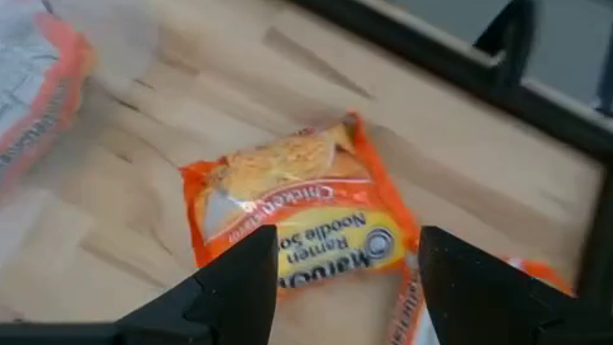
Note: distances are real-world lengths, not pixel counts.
A straight line from the spot at (50, 146) to the spot at (530, 291) would be 29.3 cm long.
The distance separating the spot at (4, 249) and the spot at (0, 72) is roughly 11.0 cm.
Looking at the spot at (0, 72) and the spot at (585, 14), what sits nearer the lens is the spot at (0, 72).
The 3D distance between the spot at (590, 255) and the spot at (53, 218) comes to 38.1 cm.
The range from the camera to the spot at (50, 146) is 27.3 cm.
The camera sees the spot at (590, 255) at a depth of 30.4 cm.
Looking at the spot at (530, 291) and the spot at (53, 218), the one further back is the spot at (53, 218).
The depth of the spot at (4, 249) is 26.3 cm.
